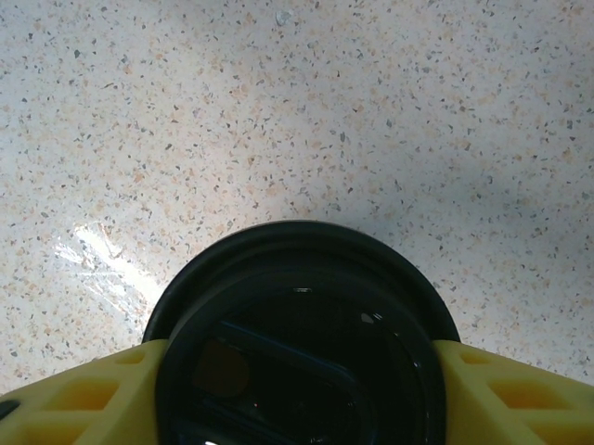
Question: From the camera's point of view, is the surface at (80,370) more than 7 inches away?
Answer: no

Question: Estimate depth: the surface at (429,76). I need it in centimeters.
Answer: 19.7 centimeters

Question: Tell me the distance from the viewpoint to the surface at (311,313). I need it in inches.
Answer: 3.2 inches

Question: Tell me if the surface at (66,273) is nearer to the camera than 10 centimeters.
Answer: no

